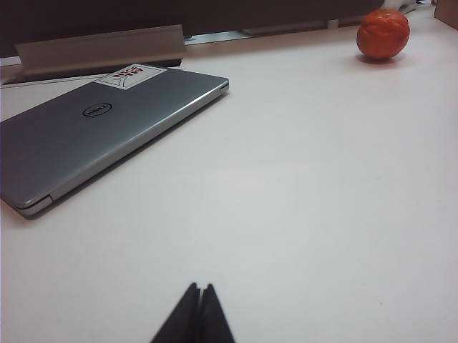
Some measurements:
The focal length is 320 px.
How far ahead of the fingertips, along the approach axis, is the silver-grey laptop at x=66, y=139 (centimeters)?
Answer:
Close to 29 centimeters.
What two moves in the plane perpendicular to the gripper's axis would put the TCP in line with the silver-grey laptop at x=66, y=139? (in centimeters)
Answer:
Aligning the claw with the silver-grey laptop at x=66, y=139 in the tool frame takes 20 centimeters left and 9 centimeters down.
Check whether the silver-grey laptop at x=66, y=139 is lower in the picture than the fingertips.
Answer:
No.
